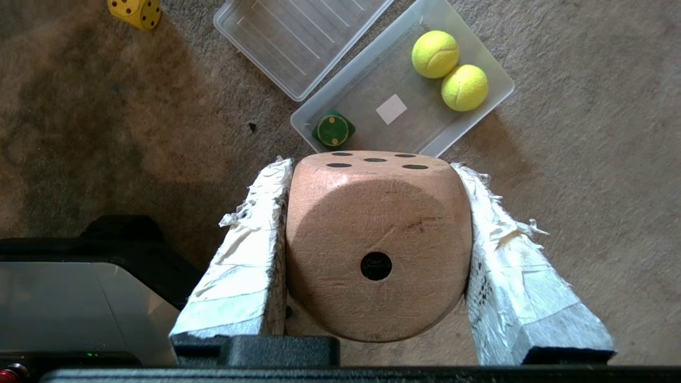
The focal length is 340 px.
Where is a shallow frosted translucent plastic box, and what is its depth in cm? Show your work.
Position in the image: (379, 76)
Opposite edges: (360, 52), (446, 149)
Size in the image = sqrt((446 - 360)^2 + (149 - 52)^2) = 130 px
Physical size: about 20.4 cm
Depth = focal length * physical size / size in the image = 340 * 20.4 / 130 = 53.4 cm
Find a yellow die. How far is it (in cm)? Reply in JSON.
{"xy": [140, 16], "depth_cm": 50.6}
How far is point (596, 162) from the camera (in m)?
0.571
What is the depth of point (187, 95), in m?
0.561
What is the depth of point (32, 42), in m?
0.556
